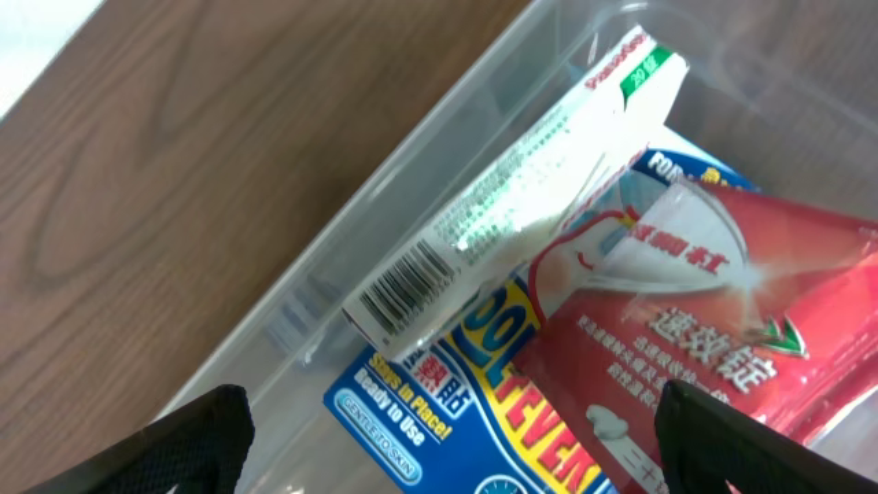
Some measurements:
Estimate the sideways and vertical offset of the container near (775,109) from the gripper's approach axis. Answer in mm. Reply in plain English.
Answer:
It's 152 mm to the right and 41 mm up.
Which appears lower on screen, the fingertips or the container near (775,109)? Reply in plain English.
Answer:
The fingertips are lower in the picture.
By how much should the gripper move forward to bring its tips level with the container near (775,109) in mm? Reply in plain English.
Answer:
Something like 137 mm.
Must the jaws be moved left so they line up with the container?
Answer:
nope
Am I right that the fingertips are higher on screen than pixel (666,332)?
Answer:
Nope.
